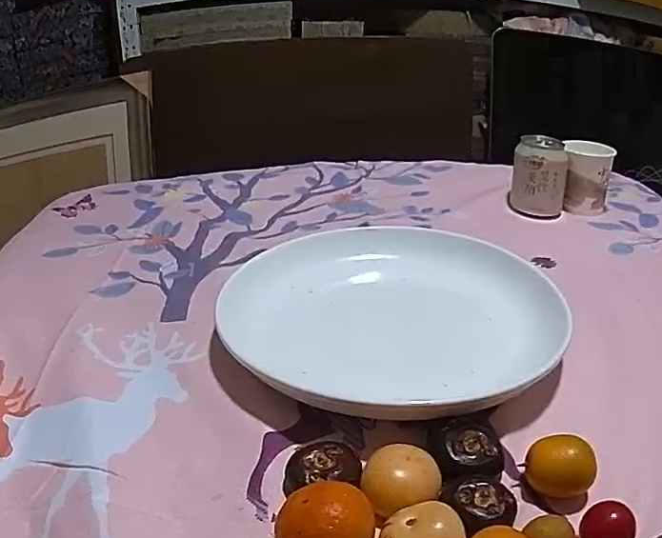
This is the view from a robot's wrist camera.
Q1. What's the distance to the point at column 97, row 309 from the camera position, in cm? A rough figure will do. Tell me briefly.
A1. 48cm, roughly.

Q2. Compute the depth difference, the point at column 11, row 264 minus the point at column 7, row 358. Use cm. A rough figure will do. Tell me briefly.
A2. Looks like 16cm.

Q3. From this vantage point, how far off is the point at column 129, row 403, in cm? A rough figure will do. Tell me briefly.
A3. Somewhere near 37cm.

Q4. whats closer to the camera the point at column 37, row 75 or the point at column 21, row 242
Tell me briefly.
A4. The point at column 21, row 242 is in front.

Q5. What's the z-distance of the point at column 609, row 125 from the camera, in cm? A rough figure will do. Tell me briefly.
A5. The camera is 142cm from the point at column 609, row 125.

